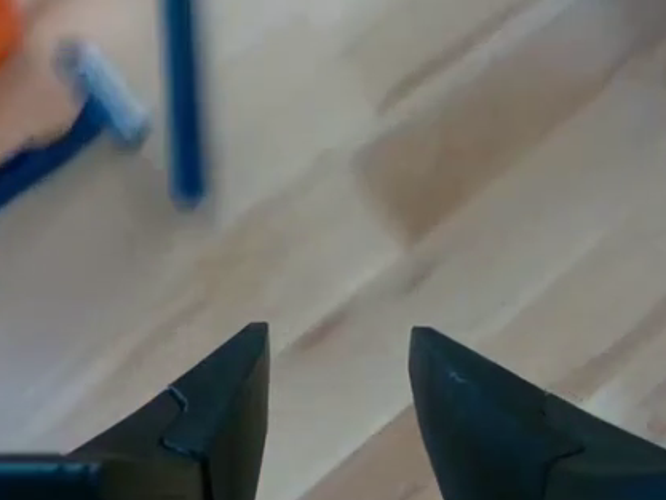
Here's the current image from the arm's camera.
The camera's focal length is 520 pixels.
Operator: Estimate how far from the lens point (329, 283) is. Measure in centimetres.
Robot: 18.3 centimetres
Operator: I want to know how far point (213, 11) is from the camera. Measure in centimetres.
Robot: 17.7 centimetres
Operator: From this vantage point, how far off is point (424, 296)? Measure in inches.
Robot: 7.5 inches
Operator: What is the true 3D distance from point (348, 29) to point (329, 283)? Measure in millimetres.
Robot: 91 millimetres
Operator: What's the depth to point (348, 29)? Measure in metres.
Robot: 0.188 metres
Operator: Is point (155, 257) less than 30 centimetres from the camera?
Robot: yes
